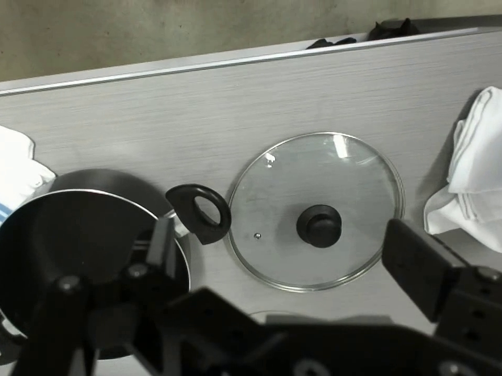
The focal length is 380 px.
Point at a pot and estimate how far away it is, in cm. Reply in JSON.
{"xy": [67, 235], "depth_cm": 56.1}
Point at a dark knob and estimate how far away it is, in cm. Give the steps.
Location: (318, 222)
Opposite edges: (296, 226), (341, 226)
Size in pixels = 341 − 296 = 45 px
True size ≈ 5.9 cm
Depth = focal length × true size / size in pixels = 380 × 5.9 / 45 = 49.8 cm
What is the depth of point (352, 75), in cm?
48.3
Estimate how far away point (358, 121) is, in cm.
50.4
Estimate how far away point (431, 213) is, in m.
0.535
